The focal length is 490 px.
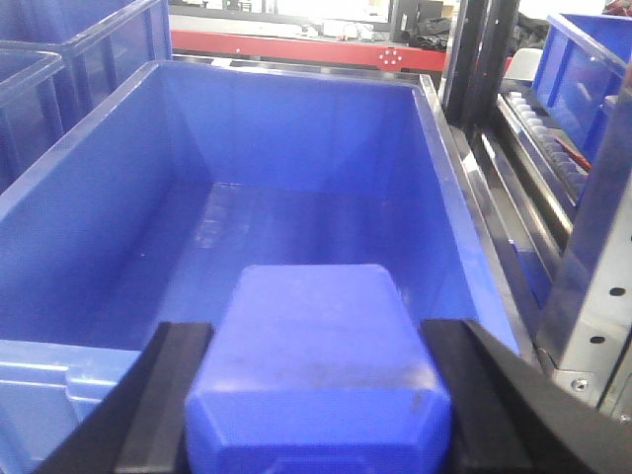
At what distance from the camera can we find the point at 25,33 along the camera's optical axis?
3.378 ft

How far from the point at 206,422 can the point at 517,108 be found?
3.486 ft

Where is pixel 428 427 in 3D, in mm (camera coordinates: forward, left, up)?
(69, -16, -29)

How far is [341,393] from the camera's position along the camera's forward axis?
0.236 ft

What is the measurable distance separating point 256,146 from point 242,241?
0.154 meters

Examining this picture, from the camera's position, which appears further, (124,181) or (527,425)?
(124,181)

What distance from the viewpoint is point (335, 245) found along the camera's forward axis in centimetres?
60.9

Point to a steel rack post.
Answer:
(592,256)

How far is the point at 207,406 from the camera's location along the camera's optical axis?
0.070 metres

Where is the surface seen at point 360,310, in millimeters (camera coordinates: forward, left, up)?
(95, -9, -17)

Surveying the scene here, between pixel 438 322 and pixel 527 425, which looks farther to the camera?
pixel 438 322

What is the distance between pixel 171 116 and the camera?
654mm

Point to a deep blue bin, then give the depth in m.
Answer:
(98, 218), 0.485 m

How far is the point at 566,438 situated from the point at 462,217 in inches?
13.12

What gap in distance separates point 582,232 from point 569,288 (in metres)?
0.052

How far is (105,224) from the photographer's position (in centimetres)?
50.0

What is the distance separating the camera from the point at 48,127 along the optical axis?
624 millimetres

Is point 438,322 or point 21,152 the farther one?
point 21,152

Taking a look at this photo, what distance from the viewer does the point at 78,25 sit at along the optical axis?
3.375 ft
